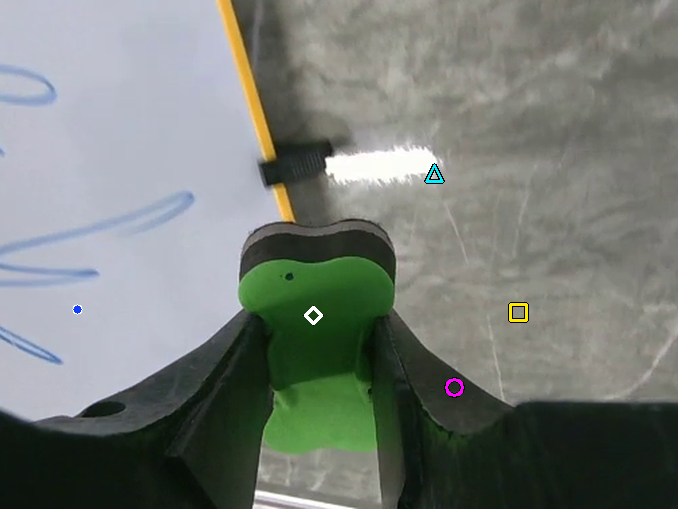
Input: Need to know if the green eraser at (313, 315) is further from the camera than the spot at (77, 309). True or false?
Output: false
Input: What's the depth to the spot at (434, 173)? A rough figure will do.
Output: Maybe 0.25 metres.
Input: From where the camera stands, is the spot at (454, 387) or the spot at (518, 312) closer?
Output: The spot at (454, 387) is closest.
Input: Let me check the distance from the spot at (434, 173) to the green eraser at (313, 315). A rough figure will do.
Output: ~0.14 metres
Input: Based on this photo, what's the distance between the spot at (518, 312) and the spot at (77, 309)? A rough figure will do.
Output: 0.21 metres
